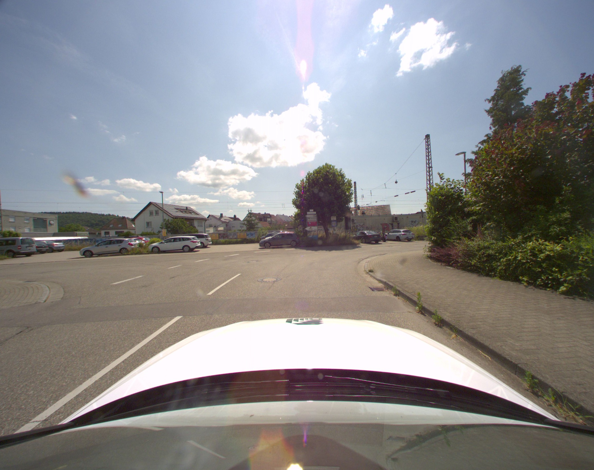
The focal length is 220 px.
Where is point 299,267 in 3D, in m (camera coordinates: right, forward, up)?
(-0.07, 10.03, -1.52)

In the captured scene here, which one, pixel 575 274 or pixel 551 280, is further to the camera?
pixel 551 280

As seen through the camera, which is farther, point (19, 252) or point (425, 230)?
point (19, 252)

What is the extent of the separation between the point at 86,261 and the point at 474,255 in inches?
933

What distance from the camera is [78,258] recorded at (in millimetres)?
18908

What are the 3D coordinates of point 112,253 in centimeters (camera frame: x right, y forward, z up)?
(-1695, 1993, -173)

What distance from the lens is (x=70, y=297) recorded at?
21.9 feet

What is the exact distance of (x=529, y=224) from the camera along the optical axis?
19.0 feet

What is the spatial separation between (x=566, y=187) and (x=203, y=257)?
1842 cm

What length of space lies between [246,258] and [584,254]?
1401 centimetres

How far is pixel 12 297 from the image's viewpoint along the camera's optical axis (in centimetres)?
668

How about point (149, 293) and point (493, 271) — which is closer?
point (493, 271)

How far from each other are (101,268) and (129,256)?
6.26 meters

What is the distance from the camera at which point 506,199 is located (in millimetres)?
6347

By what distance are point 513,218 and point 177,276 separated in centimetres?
1185

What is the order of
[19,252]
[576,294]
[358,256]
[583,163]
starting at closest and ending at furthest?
[576,294], [583,163], [358,256], [19,252]

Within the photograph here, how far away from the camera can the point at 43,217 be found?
6943 cm

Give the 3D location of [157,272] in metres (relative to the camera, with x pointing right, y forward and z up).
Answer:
(-6.73, 10.38, -1.80)

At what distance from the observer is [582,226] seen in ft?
16.1

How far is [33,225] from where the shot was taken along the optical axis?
217 feet

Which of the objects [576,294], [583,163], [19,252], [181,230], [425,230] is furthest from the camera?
[181,230]

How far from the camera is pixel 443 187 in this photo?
35.6ft

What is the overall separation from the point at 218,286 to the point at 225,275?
219cm
